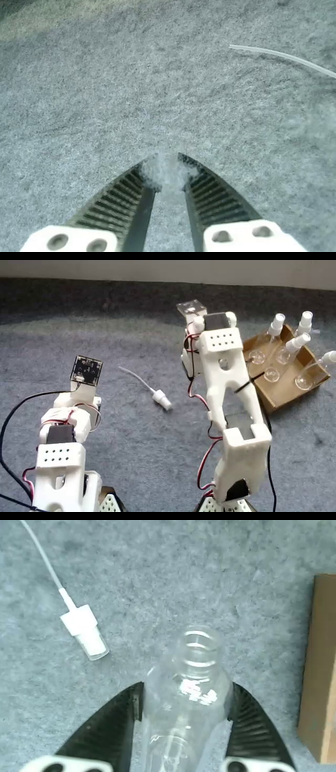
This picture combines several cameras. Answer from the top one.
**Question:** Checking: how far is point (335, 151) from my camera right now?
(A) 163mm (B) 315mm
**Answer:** (A)

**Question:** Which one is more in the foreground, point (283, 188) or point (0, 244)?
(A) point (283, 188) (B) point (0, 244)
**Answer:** (A)

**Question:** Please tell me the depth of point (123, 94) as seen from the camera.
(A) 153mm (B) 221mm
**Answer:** (B)

